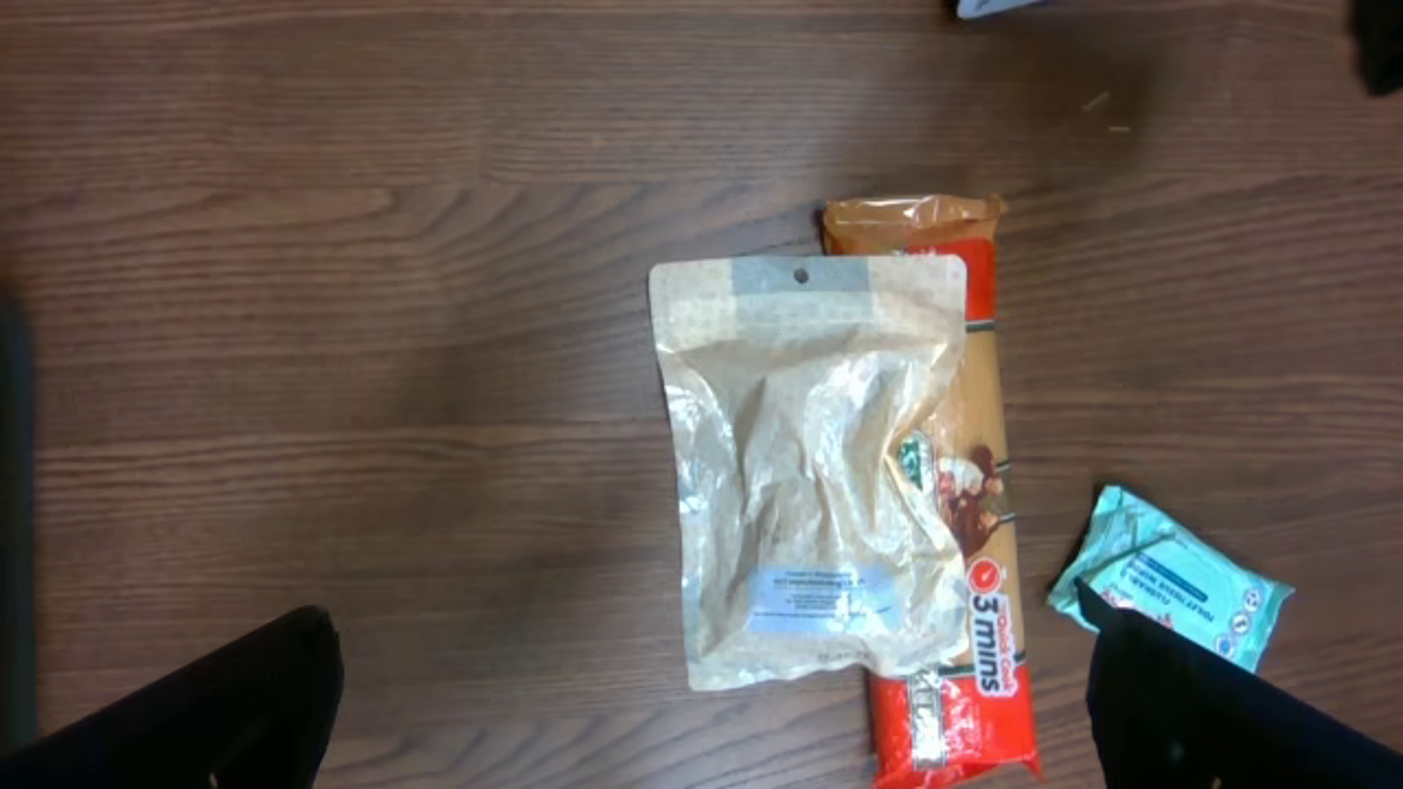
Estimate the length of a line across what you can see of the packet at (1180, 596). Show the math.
Physical span ≈ 12.3 cm
Edges: (1084, 547), (1267, 641)
Span in pixels = √((1267 − 1084)² + (641 − 547)²) = 206 px
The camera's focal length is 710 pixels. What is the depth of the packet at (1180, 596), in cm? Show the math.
Depth = focal length × physical span / span in pixels = 710 × 12.3 / 206 = 42.4 cm
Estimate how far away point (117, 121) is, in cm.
34.6
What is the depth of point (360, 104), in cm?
35.9
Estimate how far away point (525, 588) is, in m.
0.38
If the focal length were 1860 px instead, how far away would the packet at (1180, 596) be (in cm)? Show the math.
Depth = focal length × physical span / span in pixels = 1860 × 12.3 / 206 = 111.1 cm
